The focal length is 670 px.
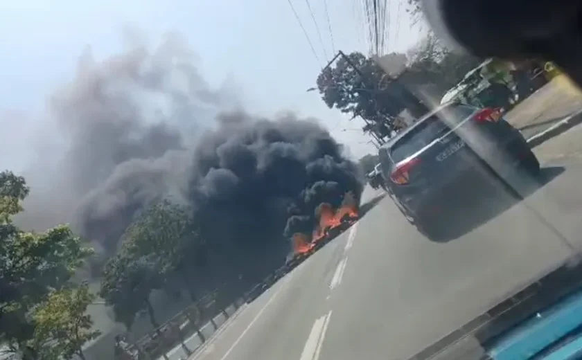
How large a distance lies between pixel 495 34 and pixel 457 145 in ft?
16.9

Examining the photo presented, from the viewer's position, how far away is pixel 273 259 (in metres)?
46.9

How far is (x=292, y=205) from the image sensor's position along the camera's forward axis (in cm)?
4653

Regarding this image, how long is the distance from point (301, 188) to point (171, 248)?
32.9ft

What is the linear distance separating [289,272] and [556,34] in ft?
90.3

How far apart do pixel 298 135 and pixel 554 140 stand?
4364 centimetres

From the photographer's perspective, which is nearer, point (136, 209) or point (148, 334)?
point (148, 334)

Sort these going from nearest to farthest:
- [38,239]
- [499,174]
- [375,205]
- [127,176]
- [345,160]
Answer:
[499,174] → [38,239] → [375,205] → [345,160] → [127,176]

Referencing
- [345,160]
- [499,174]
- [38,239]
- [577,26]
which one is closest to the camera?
[577,26]

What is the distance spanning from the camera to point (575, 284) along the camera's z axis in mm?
4008

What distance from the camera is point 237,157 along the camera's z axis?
172ft

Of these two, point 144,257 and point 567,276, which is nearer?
point 567,276

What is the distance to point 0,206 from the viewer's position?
1838cm

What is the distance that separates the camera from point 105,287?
41844 millimetres

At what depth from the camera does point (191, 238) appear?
47.4m

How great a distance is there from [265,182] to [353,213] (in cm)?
1771

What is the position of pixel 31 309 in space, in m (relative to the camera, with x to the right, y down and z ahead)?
(-7.38, 3.69, 19.19)

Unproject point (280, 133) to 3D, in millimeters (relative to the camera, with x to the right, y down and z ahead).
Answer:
(-834, -3823, 56000)

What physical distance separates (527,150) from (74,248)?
590 inches

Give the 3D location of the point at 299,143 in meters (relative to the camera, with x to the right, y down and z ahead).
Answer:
(0.71, -3.00, 55.69)

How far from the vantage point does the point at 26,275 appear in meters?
18.4

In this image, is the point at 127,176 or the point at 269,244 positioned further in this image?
the point at 127,176

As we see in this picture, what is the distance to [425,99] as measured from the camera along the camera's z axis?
129 ft
